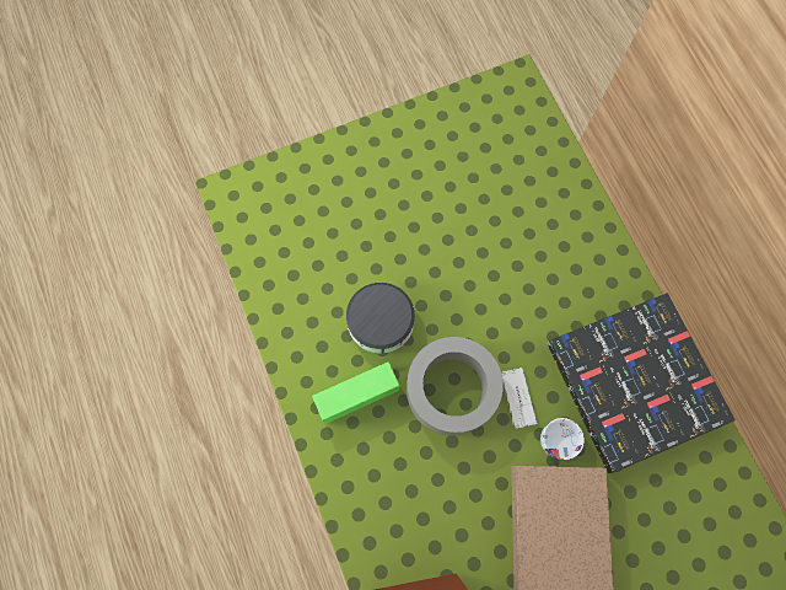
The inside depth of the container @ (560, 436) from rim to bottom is 0.021 metres.
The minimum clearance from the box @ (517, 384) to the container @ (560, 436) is 0.010 metres.
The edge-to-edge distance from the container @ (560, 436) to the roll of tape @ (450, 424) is 0.063 metres.
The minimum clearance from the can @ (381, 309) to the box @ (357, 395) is 0.018 metres.
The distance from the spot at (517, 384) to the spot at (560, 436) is 0.081 metres.
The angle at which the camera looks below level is 74°.
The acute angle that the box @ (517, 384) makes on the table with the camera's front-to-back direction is 11°.
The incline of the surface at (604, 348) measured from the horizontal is 0°.
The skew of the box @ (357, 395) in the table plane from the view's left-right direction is 24°.
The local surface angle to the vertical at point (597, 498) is 90°.
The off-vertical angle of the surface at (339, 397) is 90°.
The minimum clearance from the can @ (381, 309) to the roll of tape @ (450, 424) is 0.026 metres.
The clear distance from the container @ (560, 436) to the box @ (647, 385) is 0.013 metres.
